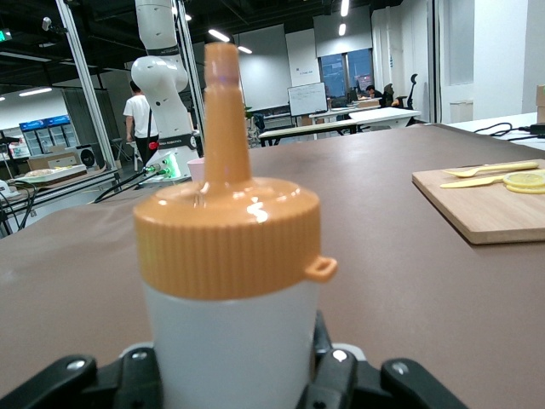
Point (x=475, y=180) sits 21.7 inches from the camera.
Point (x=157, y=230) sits 3.3 inches from the camera.
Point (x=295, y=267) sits 3.5 inches from the camera.
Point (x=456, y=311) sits 10.6 inches from the camera.
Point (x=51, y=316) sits 14.3 inches from the camera.
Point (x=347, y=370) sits 4.2 inches from the camera.
